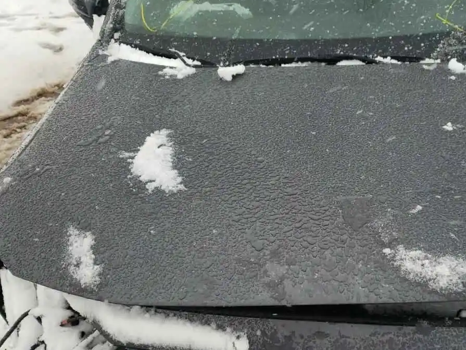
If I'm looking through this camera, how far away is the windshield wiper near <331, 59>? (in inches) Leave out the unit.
75.6
